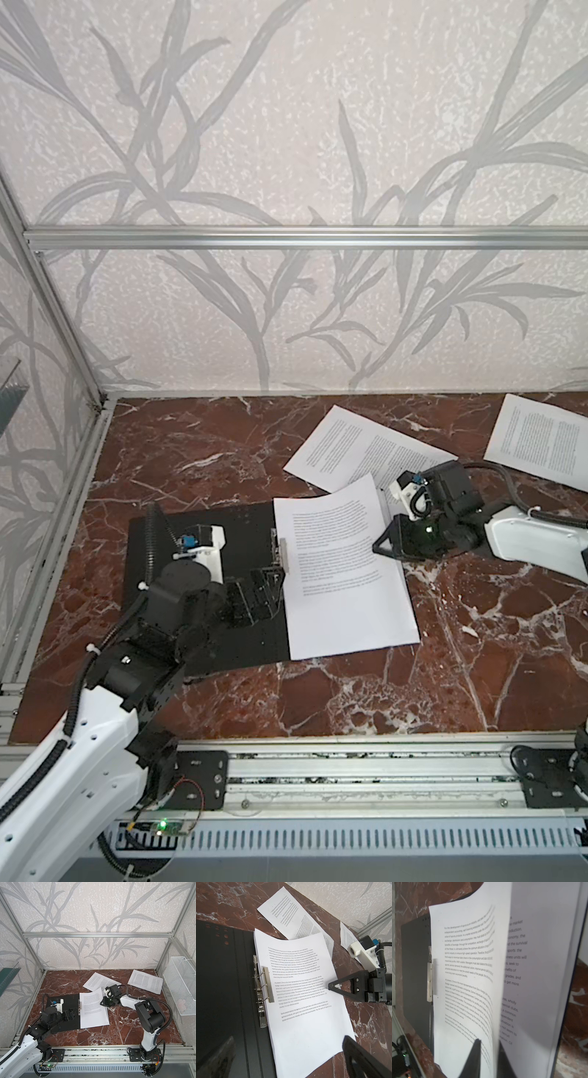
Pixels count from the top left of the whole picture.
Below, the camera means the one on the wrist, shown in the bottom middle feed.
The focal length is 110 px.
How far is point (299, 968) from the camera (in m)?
0.309
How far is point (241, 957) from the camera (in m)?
0.228
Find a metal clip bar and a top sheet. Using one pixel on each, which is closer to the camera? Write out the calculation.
Metal clip bar: at (268, 985), depth ~ 21.4 cm
Top sheet: at (301, 1017), depth ~ 25.6 cm
Depths: 21.4 < 25.6
Closer: metal clip bar
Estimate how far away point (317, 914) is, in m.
0.510
